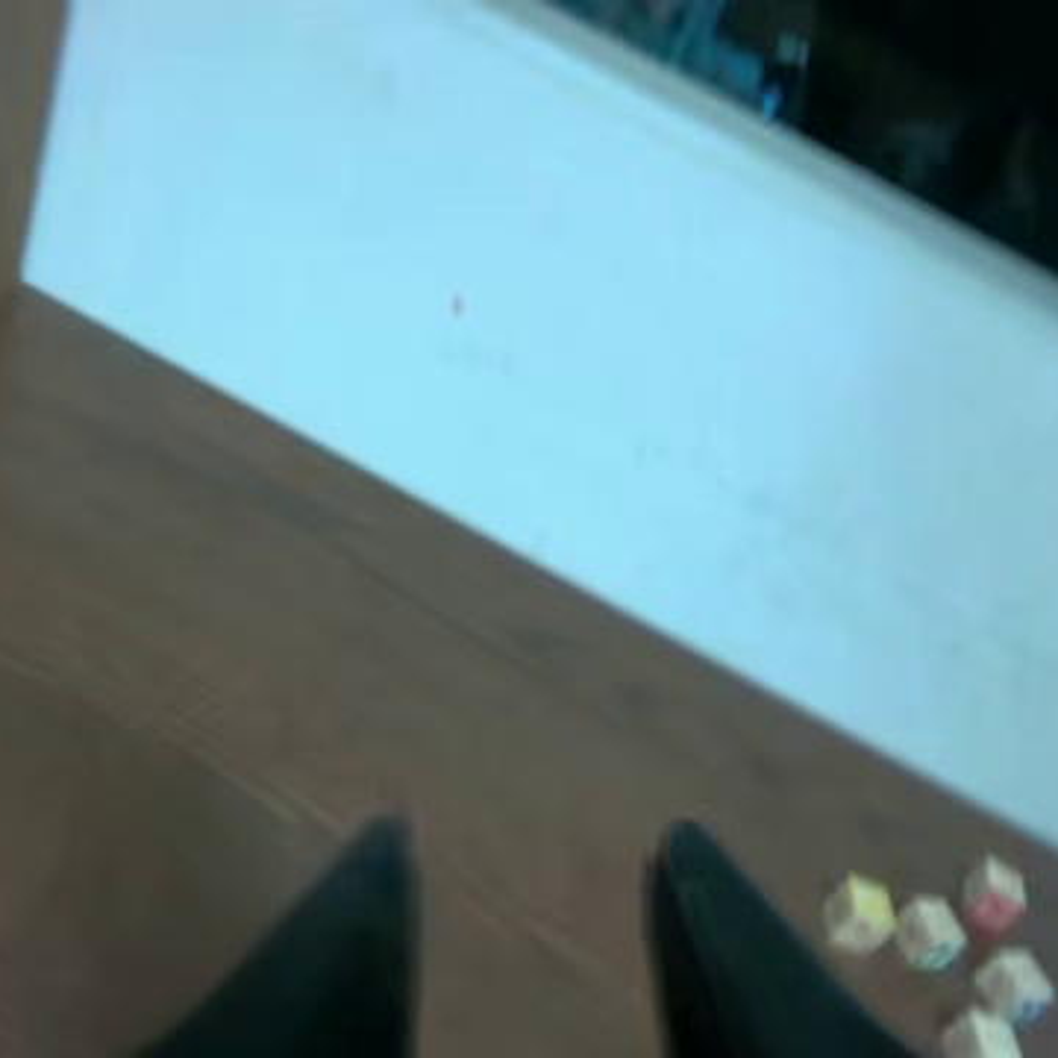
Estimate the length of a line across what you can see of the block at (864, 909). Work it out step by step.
Real size: about 4.6 cm
Edge pixels: (837, 944), (883, 887)
Size in pixels = sqrt((883 - 837)^2 + (944 - 887)^2) = 73 px
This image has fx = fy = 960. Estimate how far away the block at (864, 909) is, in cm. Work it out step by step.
Distance from the camera = focal length * real size / size in pixels = 960 * 4.6 / 73 = 60.5 cm
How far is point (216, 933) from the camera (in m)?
0.433
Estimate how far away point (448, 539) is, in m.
0.770
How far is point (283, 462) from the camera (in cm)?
75.8
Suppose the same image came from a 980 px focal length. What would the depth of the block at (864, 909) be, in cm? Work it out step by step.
Distance from the camera = focal length * real size / size in pixels = 980 * 4.6 / 73 = 61.8 cm
